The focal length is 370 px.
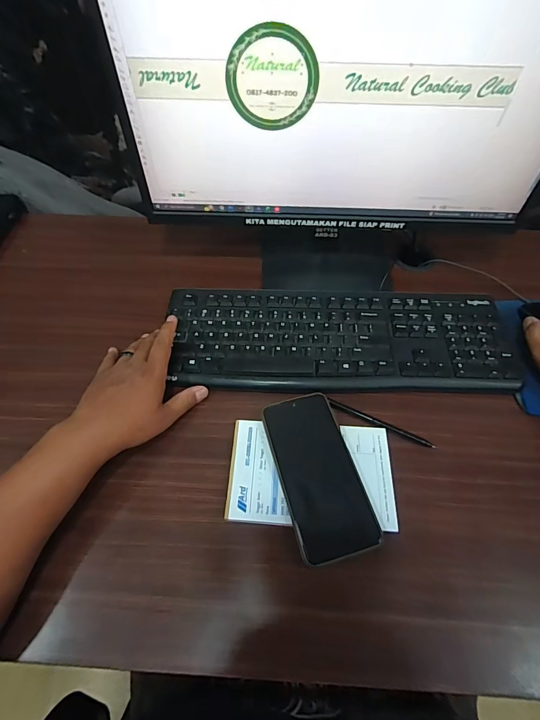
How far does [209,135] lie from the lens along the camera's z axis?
0.46 metres

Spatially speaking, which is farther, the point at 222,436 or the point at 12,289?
the point at 12,289

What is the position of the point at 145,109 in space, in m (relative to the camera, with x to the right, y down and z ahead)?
(-0.136, -0.274, 0.401)

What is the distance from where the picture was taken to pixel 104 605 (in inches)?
12.83

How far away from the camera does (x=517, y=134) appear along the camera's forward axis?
1.332 ft

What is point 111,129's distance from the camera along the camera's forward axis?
53.8 centimetres

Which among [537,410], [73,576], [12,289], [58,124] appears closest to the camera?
[73,576]

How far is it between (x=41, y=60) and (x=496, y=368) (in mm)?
694

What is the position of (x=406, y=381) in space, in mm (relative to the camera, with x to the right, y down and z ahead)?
(163, 26, 437)

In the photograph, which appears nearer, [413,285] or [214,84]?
[214,84]

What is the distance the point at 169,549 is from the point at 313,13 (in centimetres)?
50.8

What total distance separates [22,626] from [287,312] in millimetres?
414

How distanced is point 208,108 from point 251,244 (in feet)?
0.69

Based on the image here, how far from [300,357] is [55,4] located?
50.7 cm

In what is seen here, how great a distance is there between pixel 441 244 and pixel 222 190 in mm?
340

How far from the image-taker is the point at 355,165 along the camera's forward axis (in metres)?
0.51

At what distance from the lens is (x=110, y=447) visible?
1.151ft

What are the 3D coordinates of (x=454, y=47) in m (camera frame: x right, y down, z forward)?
(0.174, -0.295, 0.346)

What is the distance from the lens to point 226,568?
33.4 centimetres

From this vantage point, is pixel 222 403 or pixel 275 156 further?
pixel 275 156

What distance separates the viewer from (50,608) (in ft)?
1.07

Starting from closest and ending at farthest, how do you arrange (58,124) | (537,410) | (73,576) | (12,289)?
(73,576) < (537,410) < (12,289) < (58,124)

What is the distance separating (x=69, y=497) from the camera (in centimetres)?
33.1
